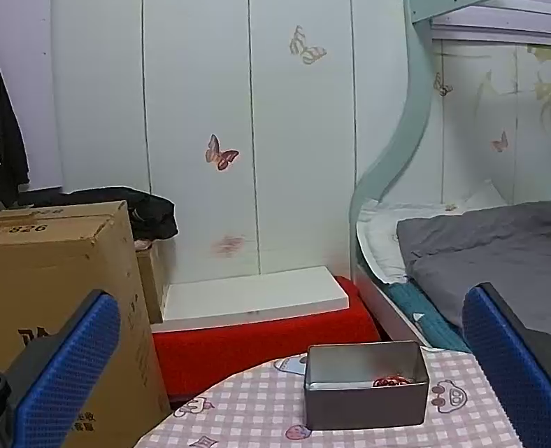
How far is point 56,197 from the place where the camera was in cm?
145.0

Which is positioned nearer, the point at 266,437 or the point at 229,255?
the point at 266,437

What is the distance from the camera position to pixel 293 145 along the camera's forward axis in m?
1.614

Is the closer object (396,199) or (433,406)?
(433,406)

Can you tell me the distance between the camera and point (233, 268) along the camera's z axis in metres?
1.716

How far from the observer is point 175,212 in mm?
1617

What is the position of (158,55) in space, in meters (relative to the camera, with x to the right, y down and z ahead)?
(-0.431, -0.599, 1.445)

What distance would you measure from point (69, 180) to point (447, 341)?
4.590 feet

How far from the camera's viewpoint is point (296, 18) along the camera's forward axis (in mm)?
1479

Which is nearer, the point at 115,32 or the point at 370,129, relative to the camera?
the point at 115,32

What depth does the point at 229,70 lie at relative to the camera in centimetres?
150.0

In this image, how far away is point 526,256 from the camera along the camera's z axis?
4.196 feet

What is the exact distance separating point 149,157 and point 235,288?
22.85 inches

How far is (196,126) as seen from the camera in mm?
1540

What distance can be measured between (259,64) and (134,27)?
48.6cm

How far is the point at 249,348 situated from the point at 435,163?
105.2cm

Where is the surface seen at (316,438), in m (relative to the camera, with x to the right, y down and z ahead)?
(0.046, 0.256, 0.468)

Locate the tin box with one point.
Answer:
(366, 386)
